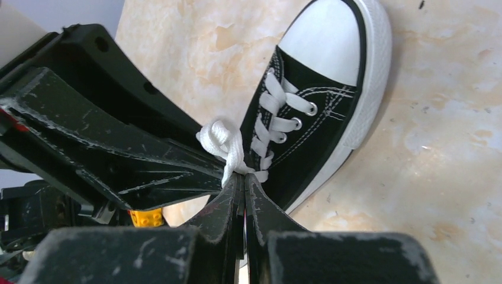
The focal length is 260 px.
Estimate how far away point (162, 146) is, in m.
0.14
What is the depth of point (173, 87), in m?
0.35
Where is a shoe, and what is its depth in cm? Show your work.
Location: (309, 118)
Edges: (270, 60), (364, 138)
Apparent size = √((364 − 270)² + (138 − 60)²) = 122 px
Real size ≈ 8.6 cm
Distance from the camera = focal length × real size / apparent size = 260 × 8.6 / 122 = 18.3 cm
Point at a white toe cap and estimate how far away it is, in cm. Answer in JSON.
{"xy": [319, 41], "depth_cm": 16.3}
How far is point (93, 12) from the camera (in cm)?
50.0
